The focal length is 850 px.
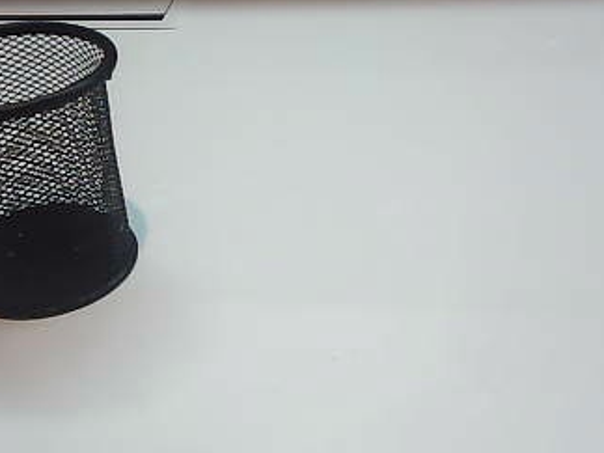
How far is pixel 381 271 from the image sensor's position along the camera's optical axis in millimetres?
378

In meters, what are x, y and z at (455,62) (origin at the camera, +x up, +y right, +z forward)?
(0.110, 0.102, 0.574)

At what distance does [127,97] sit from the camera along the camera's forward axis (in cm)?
53.4

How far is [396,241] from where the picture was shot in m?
0.398

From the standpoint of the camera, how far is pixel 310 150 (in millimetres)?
473

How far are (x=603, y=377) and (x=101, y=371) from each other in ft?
0.615

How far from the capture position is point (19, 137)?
0.313m

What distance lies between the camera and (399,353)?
33.3 cm

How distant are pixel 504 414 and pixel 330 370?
64 mm

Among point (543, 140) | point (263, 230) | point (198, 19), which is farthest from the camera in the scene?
point (198, 19)

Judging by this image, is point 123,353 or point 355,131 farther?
point 355,131

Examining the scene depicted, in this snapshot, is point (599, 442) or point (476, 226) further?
point (476, 226)

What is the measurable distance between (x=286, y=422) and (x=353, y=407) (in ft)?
0.083

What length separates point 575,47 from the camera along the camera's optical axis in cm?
58.9

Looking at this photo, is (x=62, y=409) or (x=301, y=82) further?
(x=301, y=82)

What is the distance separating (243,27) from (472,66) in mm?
177

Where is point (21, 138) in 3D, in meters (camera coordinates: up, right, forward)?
(0.033, -0.106, 0.314)

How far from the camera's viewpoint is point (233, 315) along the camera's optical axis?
1.155 ft

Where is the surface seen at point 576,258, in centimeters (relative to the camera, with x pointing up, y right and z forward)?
(-1.4, 12.1, 38.6)

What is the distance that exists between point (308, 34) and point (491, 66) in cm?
13.6

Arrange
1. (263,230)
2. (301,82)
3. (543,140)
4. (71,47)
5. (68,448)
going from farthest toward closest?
(301,82)
(543,140)
(263,230)
(71,47)
(68,448)

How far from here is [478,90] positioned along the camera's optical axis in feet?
1.759

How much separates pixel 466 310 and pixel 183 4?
423mm
